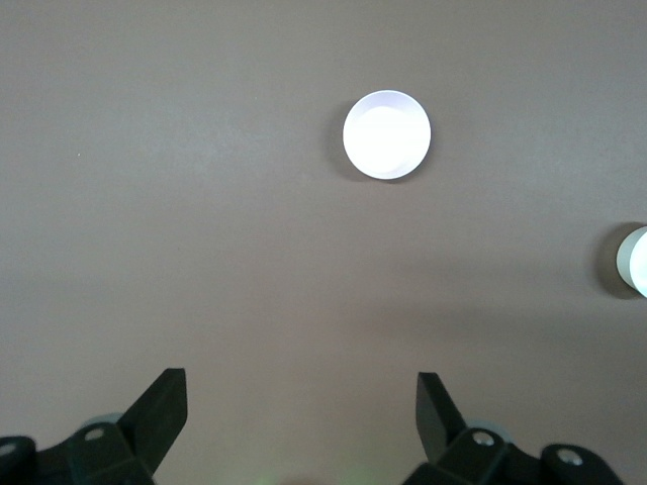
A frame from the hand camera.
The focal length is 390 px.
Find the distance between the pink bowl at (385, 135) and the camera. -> Estimated at 571 millimetres.
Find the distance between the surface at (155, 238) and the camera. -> Estimated at 608 millimetres.
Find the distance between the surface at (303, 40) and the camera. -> Estimated at 568 millimetres.
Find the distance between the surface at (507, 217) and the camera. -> Estimated at 587 millimetres.
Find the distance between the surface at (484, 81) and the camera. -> Estimated at 567 millimetres.
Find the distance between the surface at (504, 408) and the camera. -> Estimated at 620 millimetres.
